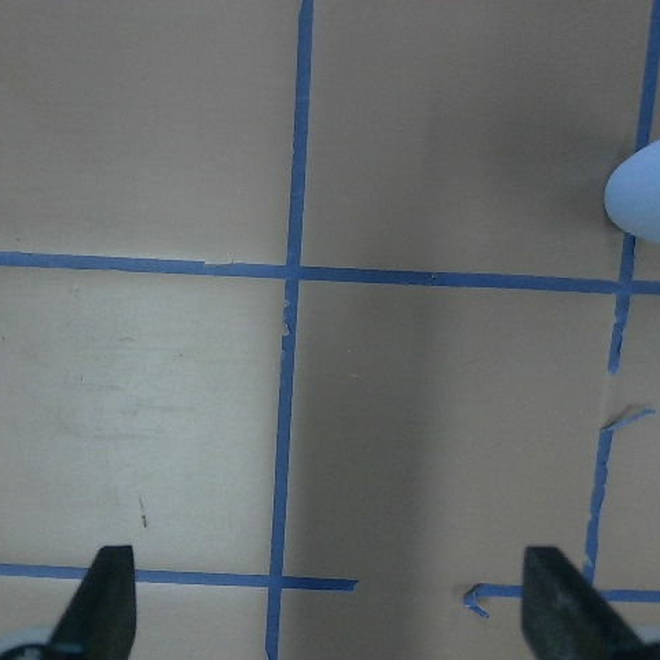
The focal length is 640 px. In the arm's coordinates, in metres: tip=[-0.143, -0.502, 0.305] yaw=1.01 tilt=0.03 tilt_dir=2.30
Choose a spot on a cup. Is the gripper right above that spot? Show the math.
Cup: pixel (659, 187)
Where the gripper would land: (291, 372)
Error right in the picture: about 0.214 m
Error up in the picture: about 0.118 m
Picture right, in the arm's axes = (cos(yaw), sin(yaw)) = (cos(1.01), sin(1.01)) = (0.532, 0.847)
Picture up, in the arm's axes = (-sin(yaw), cos(yaw)) = (-0.847, 0.532)
Move = error right * picture right + error up * picture up = 0.214 * (0.532, 0.847) + 0.118 * (-0.847, 0.532) = (0.014, 0.244) m
New position = tip + move = (-0.143, -0.502) + (0.014, 0.244) = (-0.129, -0.258) m
Length of the move = sqrt(0.014^2 + 0.244^2) = 0.244 m
Lined up (within 0.02 m)? 0.244 >= 0.02, so no
